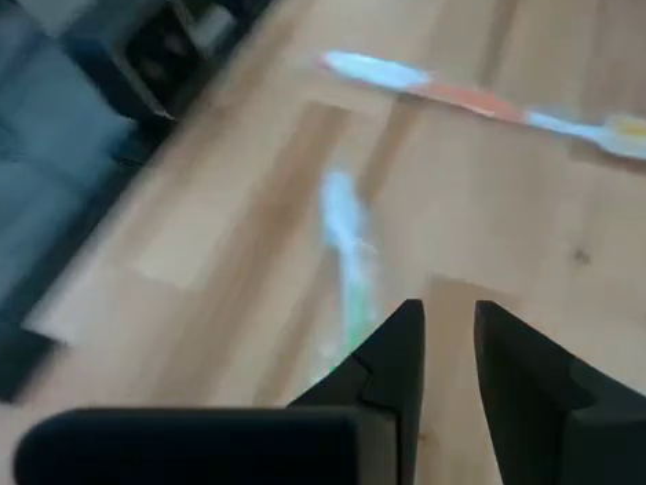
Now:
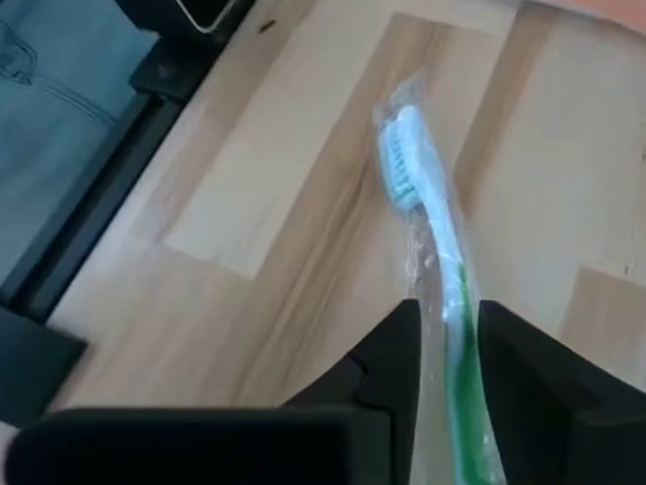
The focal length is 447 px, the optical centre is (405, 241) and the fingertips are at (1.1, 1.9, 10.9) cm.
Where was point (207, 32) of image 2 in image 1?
[171, 118]
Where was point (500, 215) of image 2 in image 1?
[379, 238]
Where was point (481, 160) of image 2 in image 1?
[367, 201]
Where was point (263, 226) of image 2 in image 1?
[209, 253]
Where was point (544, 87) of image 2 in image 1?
[413, 152]
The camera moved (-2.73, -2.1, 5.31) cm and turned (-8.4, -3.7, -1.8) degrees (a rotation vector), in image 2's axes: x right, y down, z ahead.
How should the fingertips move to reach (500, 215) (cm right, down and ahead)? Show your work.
In image 1: (379, 238)
Lens distortion: small
Corrected for the turn = (379, 238) rotated by (8.4, 3.7, 1.8) degrees = (409, 172)
Parallax in x = 409 - 500 = -91 px
Pixels from centre = 409 - 405 = 4 px
Depth = (focal length · move right - pixels from centre · move ahead) / parallax = (447 · (-2.73) - 4 · 5.31) / (-91) = (-1220.31 - 21.24) / (-91) = -1241.55 / (-91) = 13.6 cm
Right of the camera = (x - centre x) · depth / focal length = (500 - 405) · 13.6 / 447 = 2.9 cm
Down from the camera = (y - centre y) · depth / focal length = (215 - 241) · 13.6 / 447 = -0.8 cm
From the fingertips = (right, down, depth) - fingertips = (2.9, -0.8, 13.6) - (1.1, 1.9, 10.9) = (1.8, -2.7, 2.7) cm
Between the fingers? no
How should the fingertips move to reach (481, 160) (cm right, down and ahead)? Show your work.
In image 1: (367, 201)
Lens distortion: small
Corrected for the turn = (367, 201) rotated by (8.4, 3.7, 1.8) degrees = (398, 133)
Parallax in x = 398 - 481 = -83 px
Pixels from centre = 398 - 405 = -7 px
Depth = (focal length · move right - pixels from centre · move ahead) / parallax = (447 · (-2.73) - (-7) · 5.31) / (-83) = (-1220.31 - (-37.17)) / (-83) = -1183.14 / (-83) = 14.3 cm
Right of the camera = (x - centre x) · depth / focal length = (481 - 405) · 14.3 / 447 = 2.4 cm
Down from the camera = (y - centre y) · depth / focal length = (160 - 241) · 14.3 / 447 = -2.6 cm
From the fingertips = (right, down, depth) - fingertips = (2.4, -2.6, 14.3) - (1.1, 1.9, 10.9) = (1.3, -4.5, 3.4) cm
Between the fingers? no
